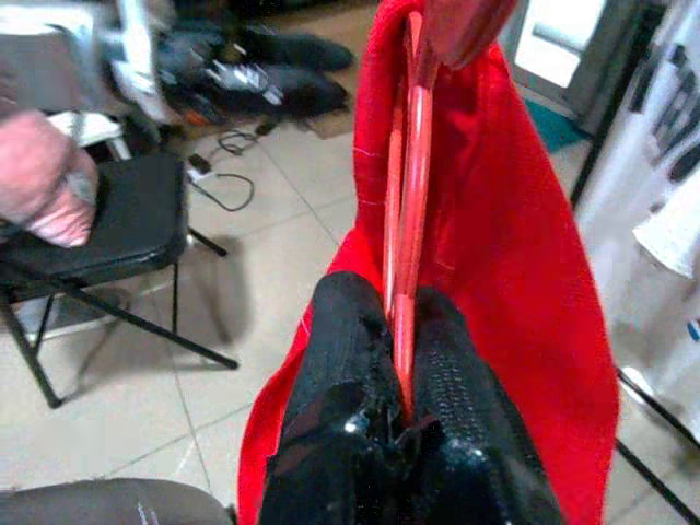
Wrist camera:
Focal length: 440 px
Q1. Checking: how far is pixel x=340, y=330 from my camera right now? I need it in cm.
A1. The depth is 6.8 centimetres.

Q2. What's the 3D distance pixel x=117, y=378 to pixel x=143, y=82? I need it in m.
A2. Looks like 1.048 metres.

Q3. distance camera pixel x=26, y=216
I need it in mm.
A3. Approximately 819 millimetres.

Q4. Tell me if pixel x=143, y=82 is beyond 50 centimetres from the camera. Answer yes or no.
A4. no

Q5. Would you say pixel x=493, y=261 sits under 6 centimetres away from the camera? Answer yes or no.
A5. no

